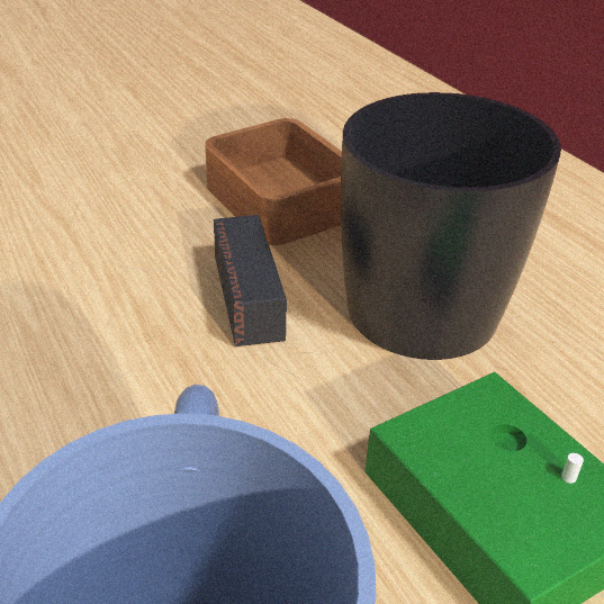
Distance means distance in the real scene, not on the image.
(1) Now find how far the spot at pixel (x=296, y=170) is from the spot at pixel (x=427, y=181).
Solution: 10.5 cm.
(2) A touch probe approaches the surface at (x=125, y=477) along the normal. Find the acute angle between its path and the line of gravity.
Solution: 90 deg.
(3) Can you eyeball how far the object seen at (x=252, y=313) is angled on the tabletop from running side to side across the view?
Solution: 78 deg.
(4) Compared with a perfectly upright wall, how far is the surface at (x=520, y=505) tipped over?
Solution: 90 deg.
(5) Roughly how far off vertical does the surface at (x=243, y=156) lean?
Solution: 0 deg.
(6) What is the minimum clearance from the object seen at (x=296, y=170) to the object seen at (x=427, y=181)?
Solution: 3.7 cm.
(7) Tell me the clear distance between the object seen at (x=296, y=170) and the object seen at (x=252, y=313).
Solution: 1.0 cm.
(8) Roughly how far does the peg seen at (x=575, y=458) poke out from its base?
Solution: 0.9 cm.
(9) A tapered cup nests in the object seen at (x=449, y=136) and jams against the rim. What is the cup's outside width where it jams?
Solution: 7.3 cm.
